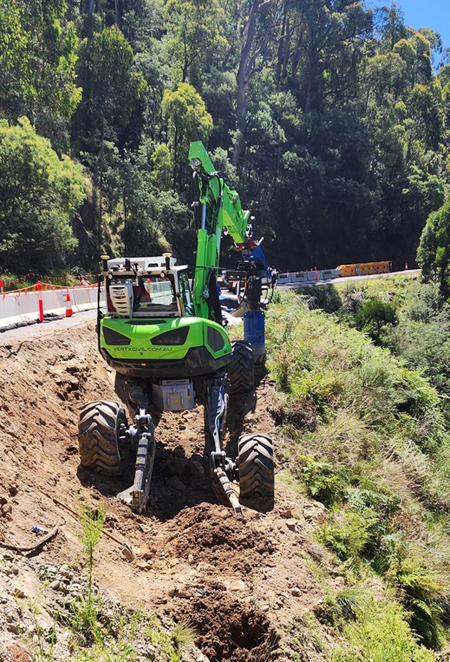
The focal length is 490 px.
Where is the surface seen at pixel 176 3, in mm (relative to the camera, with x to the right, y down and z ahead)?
(-3920, -26367, 39688)

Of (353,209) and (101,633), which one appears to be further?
(353,209)

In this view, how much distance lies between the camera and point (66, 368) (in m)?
9.83

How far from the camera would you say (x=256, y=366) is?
1279cm

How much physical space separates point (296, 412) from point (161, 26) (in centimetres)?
4491

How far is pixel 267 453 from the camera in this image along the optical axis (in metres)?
6.84

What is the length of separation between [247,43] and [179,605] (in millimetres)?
41730

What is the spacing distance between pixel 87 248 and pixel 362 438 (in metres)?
23.6

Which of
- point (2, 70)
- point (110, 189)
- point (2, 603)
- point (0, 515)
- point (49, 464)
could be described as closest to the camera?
point (2, 603)

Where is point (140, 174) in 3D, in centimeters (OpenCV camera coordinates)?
(-534, -987, 3114)

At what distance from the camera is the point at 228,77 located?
41500mm

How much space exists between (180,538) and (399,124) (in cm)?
5417

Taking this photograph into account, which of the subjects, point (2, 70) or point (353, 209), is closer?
point (2, 70)

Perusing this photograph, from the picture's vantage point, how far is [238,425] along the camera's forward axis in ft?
33.5

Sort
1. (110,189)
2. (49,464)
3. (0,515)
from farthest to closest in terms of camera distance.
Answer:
(110,189)
(49,464)
(0,515)

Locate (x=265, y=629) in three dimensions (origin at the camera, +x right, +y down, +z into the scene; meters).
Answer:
(0.36, 2.68, 4.42)

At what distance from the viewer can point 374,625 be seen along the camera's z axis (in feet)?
16.6

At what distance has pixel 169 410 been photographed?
7621 millimetres

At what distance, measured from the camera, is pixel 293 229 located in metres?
46.7

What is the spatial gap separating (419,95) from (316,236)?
64.4ft

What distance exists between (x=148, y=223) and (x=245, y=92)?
1747 centimetres

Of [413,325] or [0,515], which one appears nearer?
[0,515]

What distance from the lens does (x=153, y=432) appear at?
6973 mm
